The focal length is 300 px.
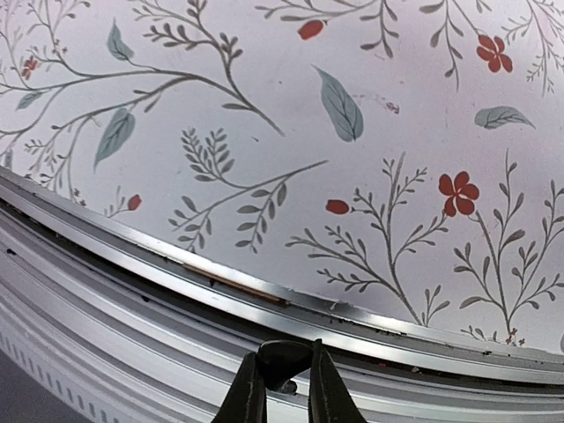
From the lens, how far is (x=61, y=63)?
11.9cm

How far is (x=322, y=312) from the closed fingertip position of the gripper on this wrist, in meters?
0.043

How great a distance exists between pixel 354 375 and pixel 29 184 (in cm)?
21.3

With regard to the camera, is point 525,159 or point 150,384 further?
point 150,384

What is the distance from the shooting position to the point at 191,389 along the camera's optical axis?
0.441 feet

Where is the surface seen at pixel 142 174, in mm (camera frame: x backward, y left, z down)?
(-120, 61, -15)

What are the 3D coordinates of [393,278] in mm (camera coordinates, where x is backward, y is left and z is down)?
(-112, -44, 27)

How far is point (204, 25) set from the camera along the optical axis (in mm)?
107

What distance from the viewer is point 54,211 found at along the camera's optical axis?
141 millimetres

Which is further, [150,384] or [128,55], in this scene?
[150,384]

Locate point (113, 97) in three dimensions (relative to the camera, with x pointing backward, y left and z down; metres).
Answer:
(-0.117, 0.078, -0.052)

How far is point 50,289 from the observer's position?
0.465 feet

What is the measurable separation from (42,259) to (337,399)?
176 mm

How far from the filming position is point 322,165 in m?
0.110

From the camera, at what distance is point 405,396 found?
0.396 ft

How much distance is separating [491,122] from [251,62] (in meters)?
0.099

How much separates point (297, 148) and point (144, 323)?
0.111 metres

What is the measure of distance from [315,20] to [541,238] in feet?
0.442

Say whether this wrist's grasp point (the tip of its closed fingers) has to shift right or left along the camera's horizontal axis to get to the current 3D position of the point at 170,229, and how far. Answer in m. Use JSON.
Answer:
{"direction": "left", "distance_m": 0.049}

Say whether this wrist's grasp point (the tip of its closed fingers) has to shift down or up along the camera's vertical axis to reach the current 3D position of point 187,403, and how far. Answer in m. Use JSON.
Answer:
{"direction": "down", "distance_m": 0.055}

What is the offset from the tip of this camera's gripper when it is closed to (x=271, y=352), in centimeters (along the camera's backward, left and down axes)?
(0.7, 0.5, -0.8)

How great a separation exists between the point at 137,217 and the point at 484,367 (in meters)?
0.187

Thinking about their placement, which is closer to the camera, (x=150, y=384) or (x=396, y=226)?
(x=396, y=226)

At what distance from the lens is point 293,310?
13.6cm

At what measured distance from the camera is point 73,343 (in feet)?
0.473
